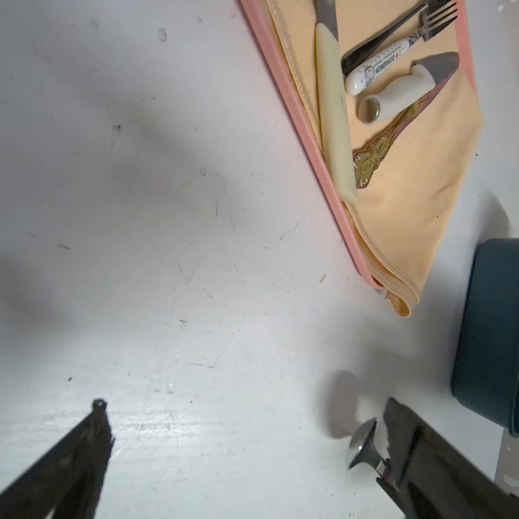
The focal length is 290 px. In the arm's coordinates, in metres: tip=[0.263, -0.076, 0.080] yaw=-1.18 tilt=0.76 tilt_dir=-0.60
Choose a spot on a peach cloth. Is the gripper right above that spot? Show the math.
Peach cloth: at (402, 211)
Going straight down, the gripper lands at: (166, 351)
Gap right in the picture ≈ 0.213 m
Gap up in the picture ≈ 0.071 m
Picture right, in the arm's axes = (cos(yaw), sin(yaw)) = (cos(-1.18), sin(-1.18)) = (0.381, -0.925)
Picture up, in the arm's axes = (-sin(yaw), cos(yaw)) = (0.925, 0.381)
Move = gap right · picture right + gap up · picture up = 0.213 · (0.381, -0.925) + 0.071 · (0.925, 0.381) = (0.147, -0.170) m
Target = tip + move = (0.263, -0.076) + (0.147, -0.170) = (0.410, -0.246) m
Distance to move = √(0.147² + (-0.170)²) = 0.225 m
Lined up (within 0.02 m)? 0.225 ≥ 0.02, so no
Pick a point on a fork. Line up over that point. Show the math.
Fork: at (436, 18)
Going straight down, the gripper lands at: (166, 351)
Gap right in the picture ≈ 0.258 m
Gap up in the picture ≈ 0.239 m
Picture right, in the arm's axes = (cos(yaw), sin(yaw)) = (cos(-1.18), sin(-1.18)) = (0.381, -0.925)
Picture up, in the arm's axes = (-sin(yaw), cos(yaw)) = (0.925, 0.381)
Move = gap right · picture right + gap up · picture up = 0.258 · (0.381, -0.925) + 0.239 · (0.925, 0.381) = (0.319, -0.148) m
Target = tip + move = (0.263, -0.076) + (0.319, -0.148) = (0.582, -0.224) m
Distance to move = √(0.319² + (-0.148)²) = 0.352 m
Lined up already (within 0.02 m)? 0.352 ≥ 0.02, so no
